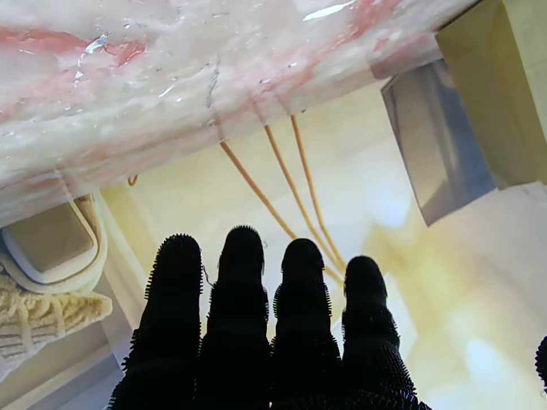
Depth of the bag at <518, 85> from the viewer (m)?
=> around 0.384 m
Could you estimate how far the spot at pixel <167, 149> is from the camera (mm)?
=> around 441 mm
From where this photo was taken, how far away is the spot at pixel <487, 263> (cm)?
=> around 84.9 cm
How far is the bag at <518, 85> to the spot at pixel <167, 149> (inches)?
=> around 18.9 in
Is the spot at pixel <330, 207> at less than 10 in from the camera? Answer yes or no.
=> no
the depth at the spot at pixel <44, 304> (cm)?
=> around 49.2 cm
